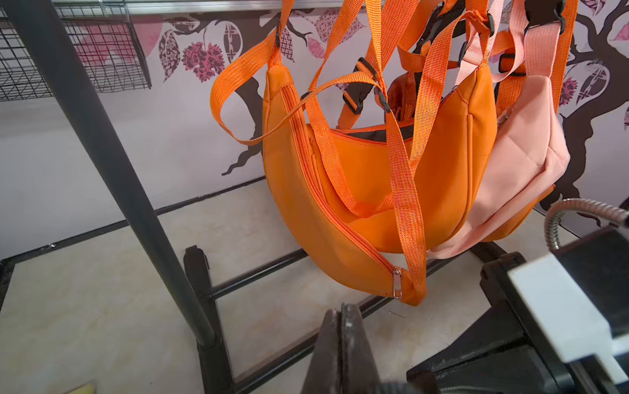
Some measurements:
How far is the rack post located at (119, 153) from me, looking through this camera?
Approximately 22.3 cm

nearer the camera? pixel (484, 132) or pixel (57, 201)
Pixel (484, 132)

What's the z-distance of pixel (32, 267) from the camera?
Approximately 57.8 cm

